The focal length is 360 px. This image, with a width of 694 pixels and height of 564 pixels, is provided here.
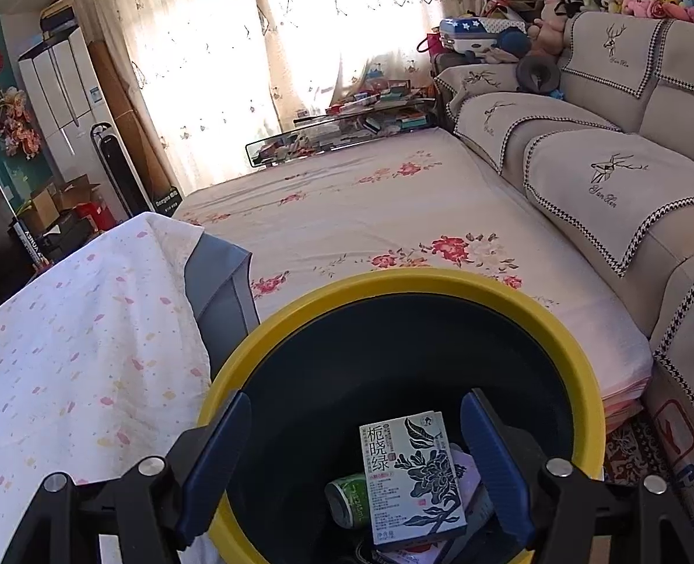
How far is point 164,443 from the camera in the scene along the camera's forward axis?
0.192 meters

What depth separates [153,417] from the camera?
0.665ft

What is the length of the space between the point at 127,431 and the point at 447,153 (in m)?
1.849

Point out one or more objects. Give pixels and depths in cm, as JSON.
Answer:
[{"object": "green can", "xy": [350, 498], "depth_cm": 27.4}, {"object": "yellow-rimmed bin", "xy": [405, 297], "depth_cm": 26.0}]

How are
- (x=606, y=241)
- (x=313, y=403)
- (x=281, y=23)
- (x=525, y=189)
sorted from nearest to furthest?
(x=313, y=403) < (x=606, y=241) < (x=525, y=189) < (x=281, y=23)

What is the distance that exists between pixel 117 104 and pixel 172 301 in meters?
2.671

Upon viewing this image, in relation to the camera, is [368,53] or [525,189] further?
[368,53]

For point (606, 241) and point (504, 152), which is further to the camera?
point (504, 152)

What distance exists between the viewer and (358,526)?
0.264 m

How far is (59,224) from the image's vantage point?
1.563m

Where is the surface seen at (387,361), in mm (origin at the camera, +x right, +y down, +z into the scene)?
(33, 65, 284)

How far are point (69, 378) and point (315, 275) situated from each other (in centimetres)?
94.9

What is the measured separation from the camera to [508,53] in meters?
1.516

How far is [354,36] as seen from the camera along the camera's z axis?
82.39 inches

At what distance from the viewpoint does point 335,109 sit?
7.435 feet

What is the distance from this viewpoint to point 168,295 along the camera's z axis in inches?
11.02

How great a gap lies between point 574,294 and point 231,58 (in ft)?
8.325

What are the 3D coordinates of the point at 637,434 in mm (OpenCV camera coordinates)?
(732, 371, 616)
